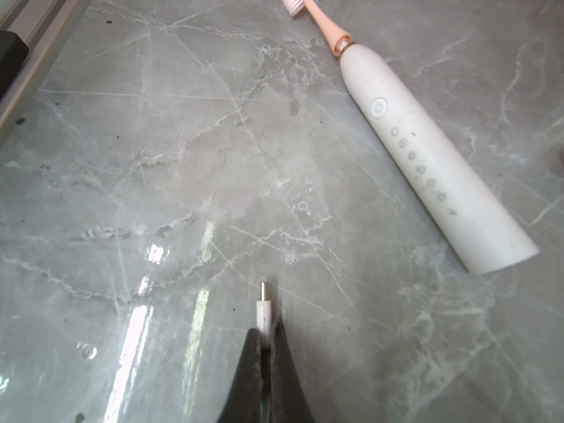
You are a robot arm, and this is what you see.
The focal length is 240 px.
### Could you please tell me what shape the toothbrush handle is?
Long and roughly cylindrical

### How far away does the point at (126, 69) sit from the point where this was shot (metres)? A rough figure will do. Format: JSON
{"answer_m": 0.15}

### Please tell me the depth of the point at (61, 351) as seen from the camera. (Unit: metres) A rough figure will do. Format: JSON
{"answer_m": 0.09}

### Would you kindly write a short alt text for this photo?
A white electric toothbrush with a pink neck lies on a shiny grey marble-patterned surface, with dark gripper fingers at the bottom edge.

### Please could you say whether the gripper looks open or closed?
Closed, or nearly closed

